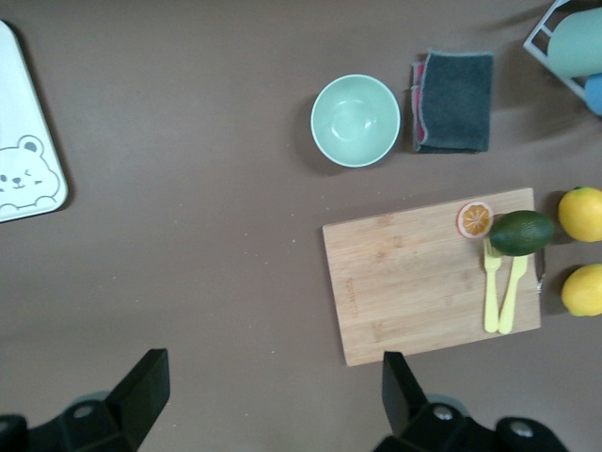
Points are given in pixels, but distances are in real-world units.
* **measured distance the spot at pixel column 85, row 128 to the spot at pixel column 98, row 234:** 0.155 meters
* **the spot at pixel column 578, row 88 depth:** 0.536 meters
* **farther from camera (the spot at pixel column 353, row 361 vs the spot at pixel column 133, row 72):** the spot at pixel column 353, row 361
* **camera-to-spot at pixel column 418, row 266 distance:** 0.566 meters
